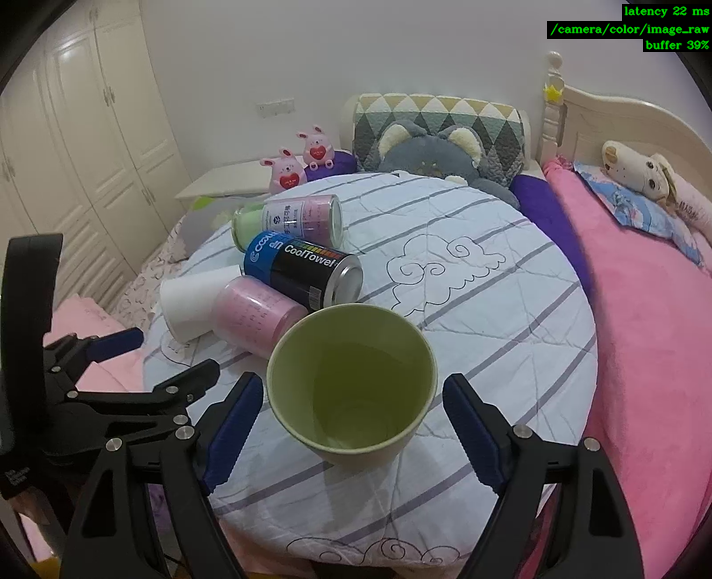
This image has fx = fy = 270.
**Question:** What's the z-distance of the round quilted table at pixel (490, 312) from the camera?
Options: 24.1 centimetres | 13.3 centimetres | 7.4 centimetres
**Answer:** 24.1 centimetres

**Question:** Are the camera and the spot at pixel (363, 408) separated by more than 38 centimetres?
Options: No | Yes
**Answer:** No

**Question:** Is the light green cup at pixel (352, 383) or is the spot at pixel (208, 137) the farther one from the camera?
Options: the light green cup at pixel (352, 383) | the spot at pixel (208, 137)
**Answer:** the spot at pixel (208, 137)

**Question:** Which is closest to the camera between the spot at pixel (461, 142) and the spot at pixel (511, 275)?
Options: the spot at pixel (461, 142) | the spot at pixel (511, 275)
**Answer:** the spot at pixel (511, 275)

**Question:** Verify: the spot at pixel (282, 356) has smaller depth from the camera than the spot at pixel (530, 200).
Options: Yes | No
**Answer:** Yes

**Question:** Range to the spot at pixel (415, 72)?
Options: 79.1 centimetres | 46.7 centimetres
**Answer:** 79.1 centimetres

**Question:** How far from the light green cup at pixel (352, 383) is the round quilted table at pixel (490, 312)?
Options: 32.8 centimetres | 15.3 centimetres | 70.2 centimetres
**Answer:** 15.3 centimetres

